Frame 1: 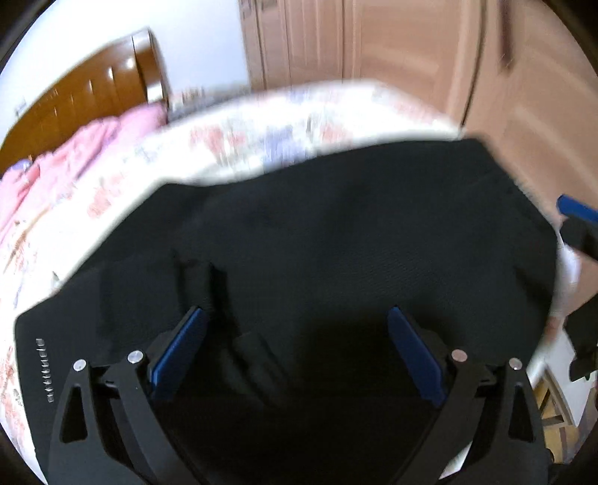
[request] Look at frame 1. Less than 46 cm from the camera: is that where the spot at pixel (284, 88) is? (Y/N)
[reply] N
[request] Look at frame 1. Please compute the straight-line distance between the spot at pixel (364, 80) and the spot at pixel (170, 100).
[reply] about 139.9 cm
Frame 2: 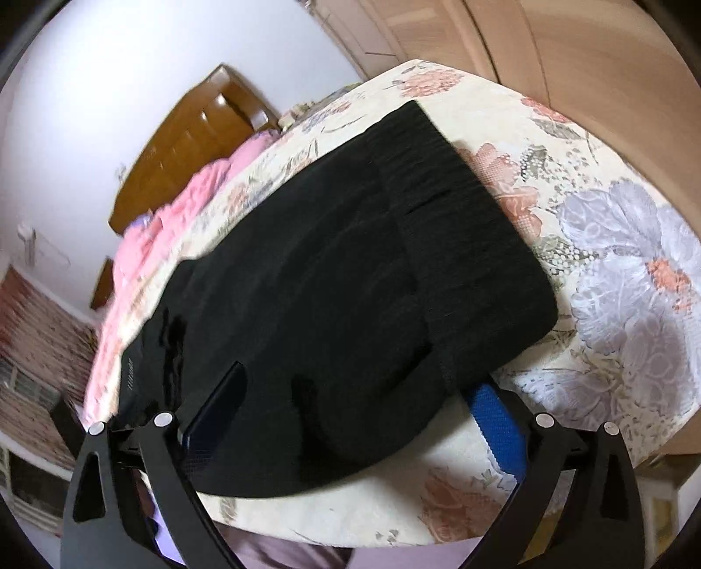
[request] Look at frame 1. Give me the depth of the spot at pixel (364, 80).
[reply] about 48.0 cm
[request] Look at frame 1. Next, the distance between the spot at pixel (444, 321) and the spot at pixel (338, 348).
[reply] about 7.5 cm
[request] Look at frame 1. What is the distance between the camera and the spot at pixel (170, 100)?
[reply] about 118.9 cm
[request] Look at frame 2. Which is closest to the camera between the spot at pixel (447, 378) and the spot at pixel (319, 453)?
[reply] the spot at pixel (447, 378)
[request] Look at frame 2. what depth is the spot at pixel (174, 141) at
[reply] about 136.2 cm
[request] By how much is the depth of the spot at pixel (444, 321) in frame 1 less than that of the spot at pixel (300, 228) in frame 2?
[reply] 7.7 cm
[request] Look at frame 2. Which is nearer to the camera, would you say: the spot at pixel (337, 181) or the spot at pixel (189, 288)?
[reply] the spot at pixel (337, 181)
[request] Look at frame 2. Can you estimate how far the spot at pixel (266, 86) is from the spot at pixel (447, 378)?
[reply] about 193.6 cm
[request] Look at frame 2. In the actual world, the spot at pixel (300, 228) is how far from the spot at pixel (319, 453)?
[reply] about 15.8 cm
